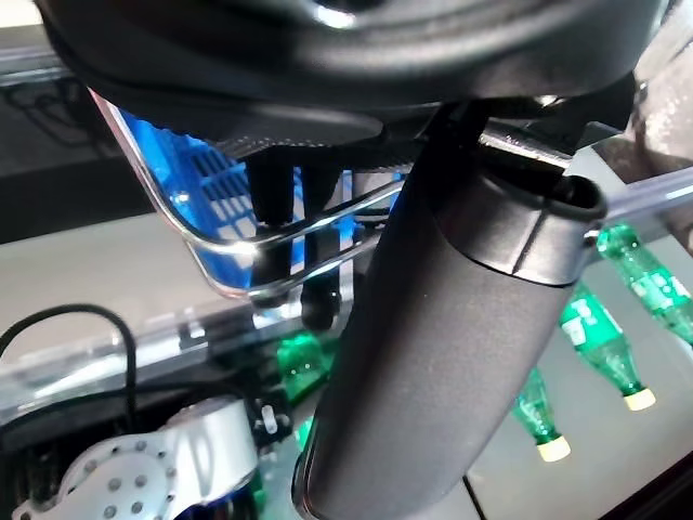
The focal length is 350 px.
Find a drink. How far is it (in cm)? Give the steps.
Pixel: (533, 411)
Endpoints: (522, 423), (552, 411)
Apparent size = √((552 - 522)² + (423 - 411)²) = 32 px
Actual size ≈ 3.5 cm
Distance from the camera = focal length × actual size / apparent size = 350 × 3.5 / 32 = 38.3 cm
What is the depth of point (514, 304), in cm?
6.6
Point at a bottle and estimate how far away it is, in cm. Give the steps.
Pixel: (596, 335)
Endpoints: (589, 363), (624, 337)
Apparent size = √((624 - 589)² + (363 - 337)²) = 44 px
Actual size ≈ 5.0 cm
Distance from the camera = focal length × actual size / apparent size = 350 × 5.0 / 44 = 39.8 cm
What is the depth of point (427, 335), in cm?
7.1
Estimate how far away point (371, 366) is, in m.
0.079
